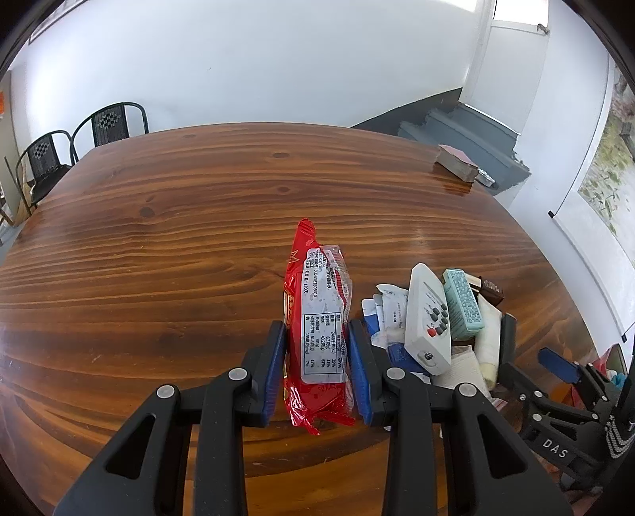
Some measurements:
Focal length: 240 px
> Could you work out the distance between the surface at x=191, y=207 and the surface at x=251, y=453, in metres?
Close to 0.247 m.
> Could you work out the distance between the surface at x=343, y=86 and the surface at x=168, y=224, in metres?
Close to 1.643 m.
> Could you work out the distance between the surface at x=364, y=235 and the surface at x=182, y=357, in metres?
Close to 0.206 m.
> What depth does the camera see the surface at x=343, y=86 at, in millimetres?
Estimated at 1323 mm.
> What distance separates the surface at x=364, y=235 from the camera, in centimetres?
Around 25.5 cm.
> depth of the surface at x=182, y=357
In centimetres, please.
Close to 14.2 cm.
